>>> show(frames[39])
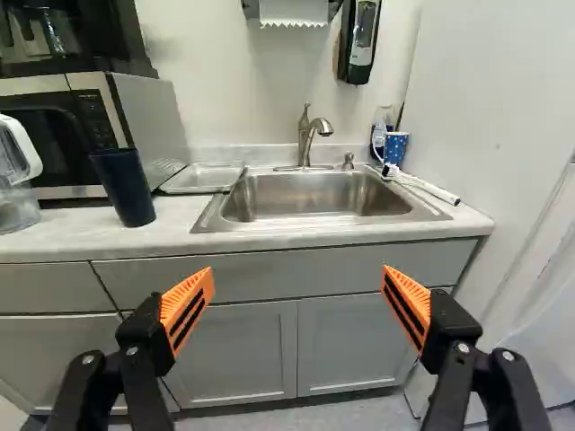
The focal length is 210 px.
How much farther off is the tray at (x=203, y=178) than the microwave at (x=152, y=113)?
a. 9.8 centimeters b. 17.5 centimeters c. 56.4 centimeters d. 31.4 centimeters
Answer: b
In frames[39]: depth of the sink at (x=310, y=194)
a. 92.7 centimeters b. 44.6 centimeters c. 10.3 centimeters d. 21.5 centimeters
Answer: a
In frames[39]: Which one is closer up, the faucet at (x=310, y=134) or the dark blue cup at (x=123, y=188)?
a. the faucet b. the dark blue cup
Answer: b
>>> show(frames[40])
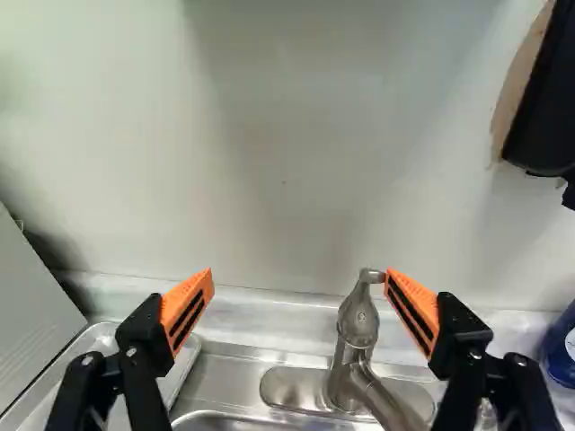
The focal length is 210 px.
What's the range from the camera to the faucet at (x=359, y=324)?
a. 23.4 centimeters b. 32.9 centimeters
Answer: a
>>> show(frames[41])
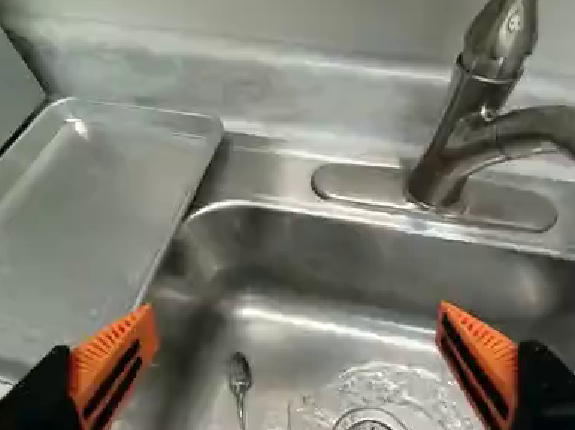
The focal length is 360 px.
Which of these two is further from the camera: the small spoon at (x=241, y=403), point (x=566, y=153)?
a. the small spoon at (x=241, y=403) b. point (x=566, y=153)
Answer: a
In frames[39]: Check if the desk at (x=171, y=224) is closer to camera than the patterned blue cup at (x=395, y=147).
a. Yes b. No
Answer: a
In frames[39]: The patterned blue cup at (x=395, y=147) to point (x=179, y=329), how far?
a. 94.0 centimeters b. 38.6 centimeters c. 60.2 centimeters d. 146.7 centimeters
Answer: a
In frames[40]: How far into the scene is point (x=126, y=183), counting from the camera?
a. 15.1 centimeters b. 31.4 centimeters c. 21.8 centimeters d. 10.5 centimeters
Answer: b
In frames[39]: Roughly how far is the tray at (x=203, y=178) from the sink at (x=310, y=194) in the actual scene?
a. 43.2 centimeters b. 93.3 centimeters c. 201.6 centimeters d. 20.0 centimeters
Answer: a
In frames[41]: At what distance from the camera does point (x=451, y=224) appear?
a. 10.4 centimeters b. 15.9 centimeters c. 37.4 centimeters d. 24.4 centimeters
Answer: c
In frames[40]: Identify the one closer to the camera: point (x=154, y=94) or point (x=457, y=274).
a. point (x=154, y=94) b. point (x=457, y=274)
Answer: a
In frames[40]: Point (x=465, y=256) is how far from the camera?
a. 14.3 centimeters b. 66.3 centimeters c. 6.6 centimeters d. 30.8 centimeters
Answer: d
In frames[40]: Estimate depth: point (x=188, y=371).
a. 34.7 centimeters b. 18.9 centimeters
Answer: a
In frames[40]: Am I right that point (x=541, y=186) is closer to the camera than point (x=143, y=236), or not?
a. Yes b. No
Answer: a
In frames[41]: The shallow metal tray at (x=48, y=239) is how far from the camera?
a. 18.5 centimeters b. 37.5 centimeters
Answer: b
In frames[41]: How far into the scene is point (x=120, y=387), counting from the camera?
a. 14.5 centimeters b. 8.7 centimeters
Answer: a
